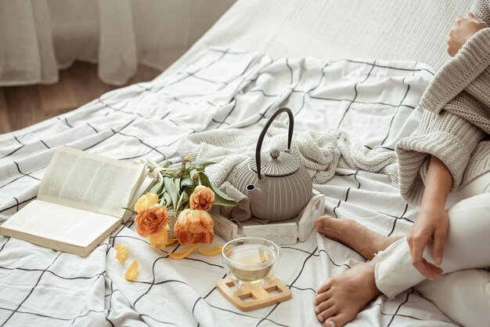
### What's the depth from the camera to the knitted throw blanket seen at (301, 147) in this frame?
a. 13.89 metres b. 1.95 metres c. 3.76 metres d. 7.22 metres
b

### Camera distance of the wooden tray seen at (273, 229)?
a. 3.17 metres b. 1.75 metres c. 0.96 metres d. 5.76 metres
b

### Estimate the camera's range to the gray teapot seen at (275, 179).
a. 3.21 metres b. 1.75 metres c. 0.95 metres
b

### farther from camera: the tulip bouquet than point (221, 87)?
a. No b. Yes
a

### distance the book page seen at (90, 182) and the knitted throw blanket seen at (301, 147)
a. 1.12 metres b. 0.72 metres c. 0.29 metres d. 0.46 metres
d

